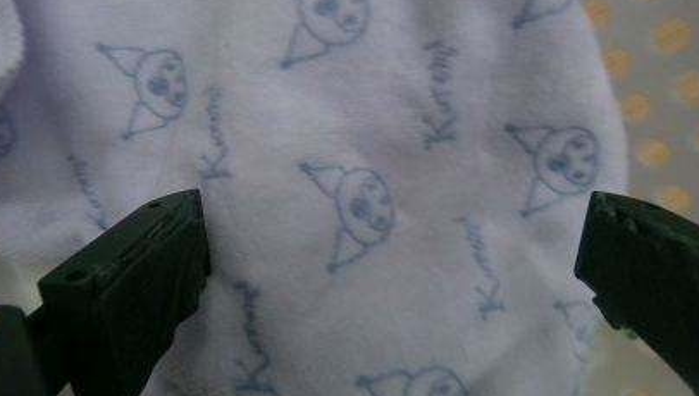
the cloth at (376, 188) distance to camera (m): 0.090
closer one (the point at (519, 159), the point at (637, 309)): point at (637, 309)
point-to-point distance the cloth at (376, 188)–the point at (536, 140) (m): 0.048
